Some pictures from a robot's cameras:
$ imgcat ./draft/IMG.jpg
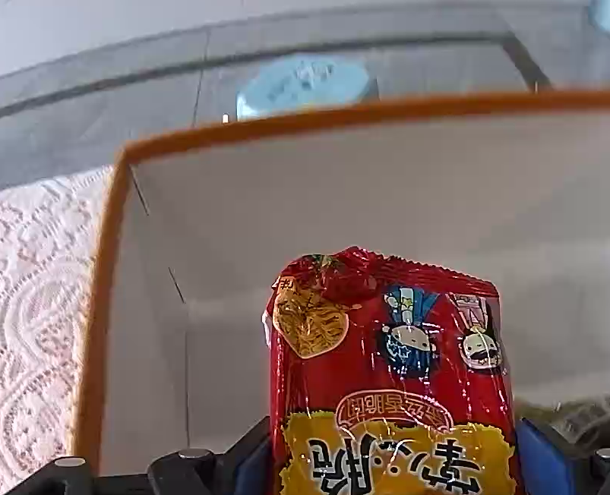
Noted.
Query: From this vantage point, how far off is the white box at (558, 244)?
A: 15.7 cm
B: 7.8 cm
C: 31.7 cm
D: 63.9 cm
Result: C
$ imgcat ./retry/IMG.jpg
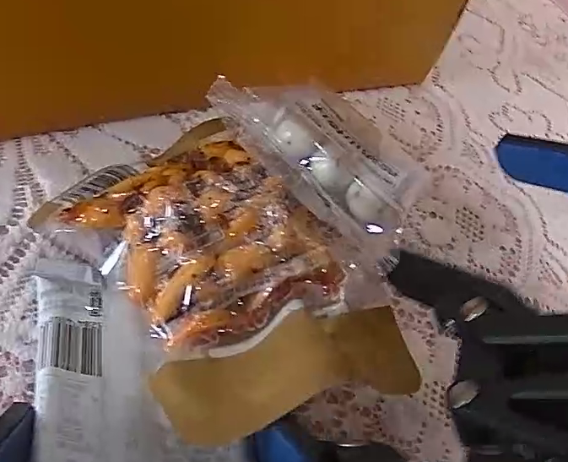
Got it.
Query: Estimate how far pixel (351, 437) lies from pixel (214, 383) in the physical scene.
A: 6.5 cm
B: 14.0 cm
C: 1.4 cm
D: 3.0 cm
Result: A
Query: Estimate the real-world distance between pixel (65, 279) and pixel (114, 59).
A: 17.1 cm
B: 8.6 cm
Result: B
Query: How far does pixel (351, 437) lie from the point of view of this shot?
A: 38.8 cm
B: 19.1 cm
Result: B
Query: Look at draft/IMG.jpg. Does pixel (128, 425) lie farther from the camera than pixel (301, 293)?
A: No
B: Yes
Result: B
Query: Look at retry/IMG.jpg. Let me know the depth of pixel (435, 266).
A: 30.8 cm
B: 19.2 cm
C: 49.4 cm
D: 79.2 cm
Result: B
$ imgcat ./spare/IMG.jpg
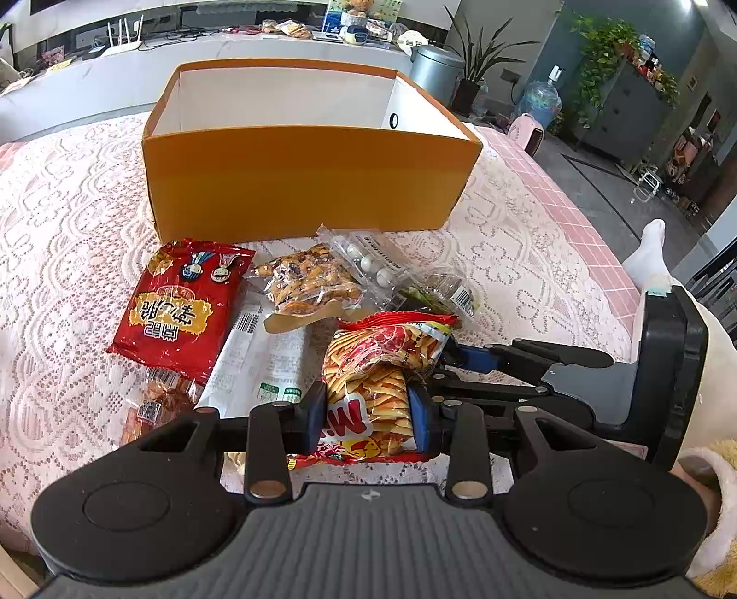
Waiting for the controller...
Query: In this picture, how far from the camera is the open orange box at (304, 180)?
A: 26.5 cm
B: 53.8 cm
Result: A
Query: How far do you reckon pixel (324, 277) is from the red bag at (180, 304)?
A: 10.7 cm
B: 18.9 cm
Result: A
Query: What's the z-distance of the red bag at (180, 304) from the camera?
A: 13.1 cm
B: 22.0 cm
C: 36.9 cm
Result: B
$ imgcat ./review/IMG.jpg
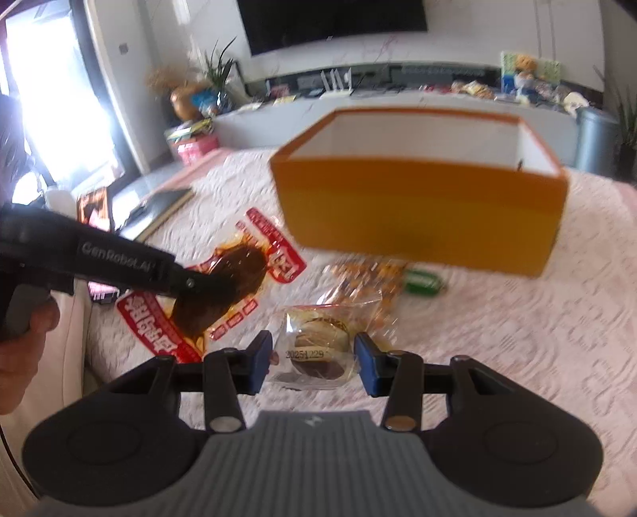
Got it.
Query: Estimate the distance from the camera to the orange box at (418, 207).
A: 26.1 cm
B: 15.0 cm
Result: A
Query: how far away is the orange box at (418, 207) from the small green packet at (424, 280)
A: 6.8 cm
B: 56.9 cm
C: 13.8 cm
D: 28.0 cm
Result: A
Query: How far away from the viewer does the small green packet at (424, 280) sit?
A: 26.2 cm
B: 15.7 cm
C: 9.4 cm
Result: A
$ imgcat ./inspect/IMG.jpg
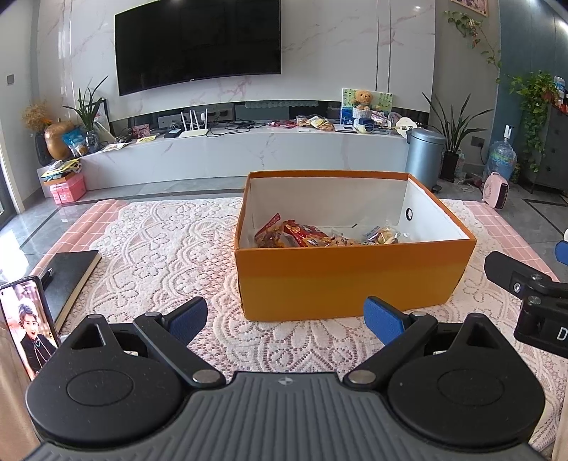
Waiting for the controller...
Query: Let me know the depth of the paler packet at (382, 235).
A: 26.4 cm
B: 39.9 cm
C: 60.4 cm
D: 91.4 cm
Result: B
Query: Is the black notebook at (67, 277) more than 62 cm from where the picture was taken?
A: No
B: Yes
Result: A
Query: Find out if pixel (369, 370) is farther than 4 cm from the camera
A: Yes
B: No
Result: A
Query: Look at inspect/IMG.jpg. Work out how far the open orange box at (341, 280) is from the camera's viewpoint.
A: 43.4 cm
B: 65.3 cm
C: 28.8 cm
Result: C
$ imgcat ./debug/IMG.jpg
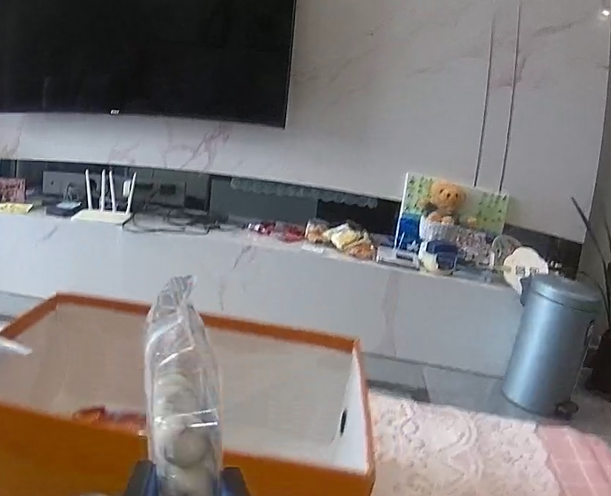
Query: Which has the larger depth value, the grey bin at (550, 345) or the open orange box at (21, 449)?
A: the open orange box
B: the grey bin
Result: B
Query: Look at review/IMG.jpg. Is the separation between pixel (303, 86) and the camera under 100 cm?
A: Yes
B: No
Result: B
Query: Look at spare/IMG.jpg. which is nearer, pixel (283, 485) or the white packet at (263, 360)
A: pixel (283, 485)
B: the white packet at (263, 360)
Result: A
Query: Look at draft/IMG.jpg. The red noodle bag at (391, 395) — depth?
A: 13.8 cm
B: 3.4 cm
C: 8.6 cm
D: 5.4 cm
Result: A
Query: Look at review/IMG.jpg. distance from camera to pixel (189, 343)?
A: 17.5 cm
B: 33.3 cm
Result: A
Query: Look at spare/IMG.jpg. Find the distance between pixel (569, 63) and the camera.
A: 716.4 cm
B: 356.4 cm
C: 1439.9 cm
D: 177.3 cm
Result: D
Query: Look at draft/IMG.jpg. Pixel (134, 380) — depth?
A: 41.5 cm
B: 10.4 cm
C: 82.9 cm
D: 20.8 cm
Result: D
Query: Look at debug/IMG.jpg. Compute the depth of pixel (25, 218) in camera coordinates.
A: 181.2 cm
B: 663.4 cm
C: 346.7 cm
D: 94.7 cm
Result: A
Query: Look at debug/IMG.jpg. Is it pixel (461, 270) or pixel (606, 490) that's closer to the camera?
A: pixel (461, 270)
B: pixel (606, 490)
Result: B
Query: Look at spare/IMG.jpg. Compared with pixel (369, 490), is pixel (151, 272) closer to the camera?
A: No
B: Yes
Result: A
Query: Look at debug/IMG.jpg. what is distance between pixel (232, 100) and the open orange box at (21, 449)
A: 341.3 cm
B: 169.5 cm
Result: B
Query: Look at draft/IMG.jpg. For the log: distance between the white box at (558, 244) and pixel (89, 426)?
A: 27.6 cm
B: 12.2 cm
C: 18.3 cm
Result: A
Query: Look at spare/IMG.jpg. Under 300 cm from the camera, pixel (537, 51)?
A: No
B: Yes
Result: B
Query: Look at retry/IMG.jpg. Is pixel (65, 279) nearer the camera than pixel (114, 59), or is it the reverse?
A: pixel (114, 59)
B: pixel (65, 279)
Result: B
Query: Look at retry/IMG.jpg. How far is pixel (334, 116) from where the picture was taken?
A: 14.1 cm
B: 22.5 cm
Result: B
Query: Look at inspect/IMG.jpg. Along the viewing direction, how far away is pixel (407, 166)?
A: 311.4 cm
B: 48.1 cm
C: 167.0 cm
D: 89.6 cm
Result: C
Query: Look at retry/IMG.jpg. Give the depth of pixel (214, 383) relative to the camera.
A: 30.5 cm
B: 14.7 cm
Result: B
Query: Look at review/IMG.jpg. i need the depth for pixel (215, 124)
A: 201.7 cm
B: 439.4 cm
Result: A
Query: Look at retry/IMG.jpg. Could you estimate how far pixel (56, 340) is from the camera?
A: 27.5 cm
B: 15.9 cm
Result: B
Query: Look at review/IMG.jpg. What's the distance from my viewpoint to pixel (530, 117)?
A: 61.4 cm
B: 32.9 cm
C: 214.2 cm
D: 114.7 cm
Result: D
